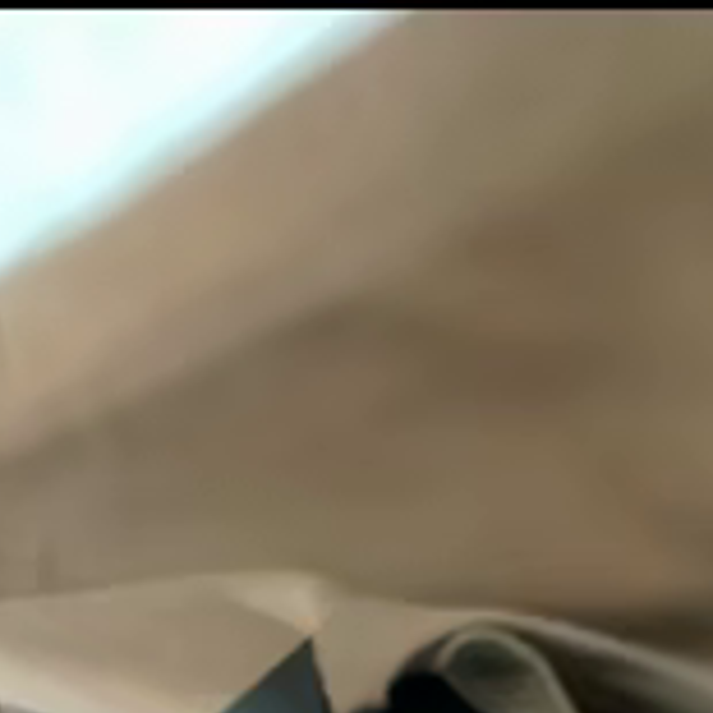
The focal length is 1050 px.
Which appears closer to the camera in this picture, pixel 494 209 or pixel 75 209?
pixel 494 209

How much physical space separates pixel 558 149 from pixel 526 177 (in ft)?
0.035

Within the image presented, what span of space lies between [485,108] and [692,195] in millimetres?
54

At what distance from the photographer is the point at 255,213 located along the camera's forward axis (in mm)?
312

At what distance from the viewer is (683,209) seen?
0.769 ft

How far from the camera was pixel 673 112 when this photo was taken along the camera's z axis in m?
0.230

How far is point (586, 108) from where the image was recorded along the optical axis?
24.1 cm

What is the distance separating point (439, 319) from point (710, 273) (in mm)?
72

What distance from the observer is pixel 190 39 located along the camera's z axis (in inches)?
12.76

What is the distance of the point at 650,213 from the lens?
239 mm

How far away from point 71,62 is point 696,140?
22.6 cm

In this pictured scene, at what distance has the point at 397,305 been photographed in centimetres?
28.5

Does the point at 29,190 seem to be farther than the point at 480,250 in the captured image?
Yes

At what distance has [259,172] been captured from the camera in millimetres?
310

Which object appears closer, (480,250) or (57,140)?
(480,250)

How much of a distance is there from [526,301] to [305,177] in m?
0.075

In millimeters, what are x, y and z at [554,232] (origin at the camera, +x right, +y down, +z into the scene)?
(47, -29, 254)

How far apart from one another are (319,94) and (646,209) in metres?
0.098

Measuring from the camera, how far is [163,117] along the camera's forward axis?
1.118 ft

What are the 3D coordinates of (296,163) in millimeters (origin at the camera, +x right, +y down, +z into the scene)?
(-17, -54, 299)

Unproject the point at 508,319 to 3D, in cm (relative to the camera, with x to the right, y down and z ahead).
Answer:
(3.8, -0.9, 26.7)
